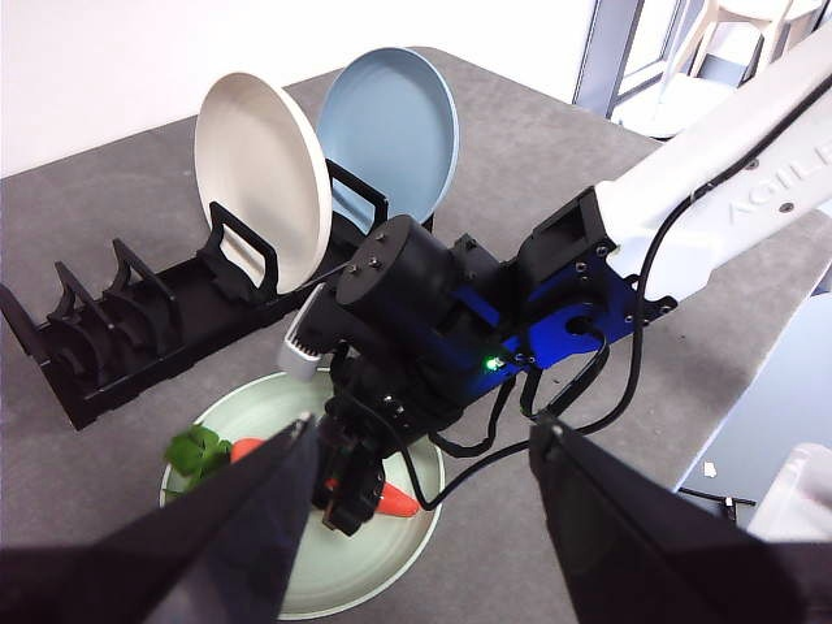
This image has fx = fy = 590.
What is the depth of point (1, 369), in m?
0.518
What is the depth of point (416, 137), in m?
0.646
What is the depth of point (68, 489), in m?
0.442
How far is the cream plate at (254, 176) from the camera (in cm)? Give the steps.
Actual size ≈ 20.0 cm
Opposite edges: (238, 72), (287, 292)
Apparent size = √((287 − 238)² + (292 − 72)²) = 225 px
Distance = focal length × actual size / apparent size = 590 × 20.0 / 225 = 52.4 cm
